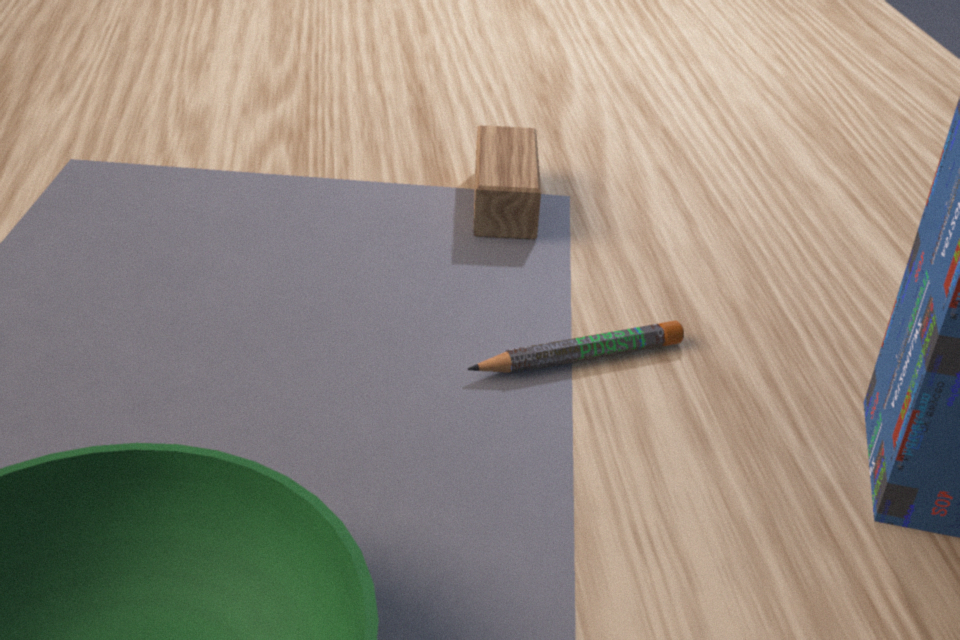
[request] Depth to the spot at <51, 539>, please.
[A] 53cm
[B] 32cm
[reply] B
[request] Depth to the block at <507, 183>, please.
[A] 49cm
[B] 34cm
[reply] A
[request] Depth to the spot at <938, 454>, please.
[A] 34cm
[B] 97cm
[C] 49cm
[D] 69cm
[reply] A
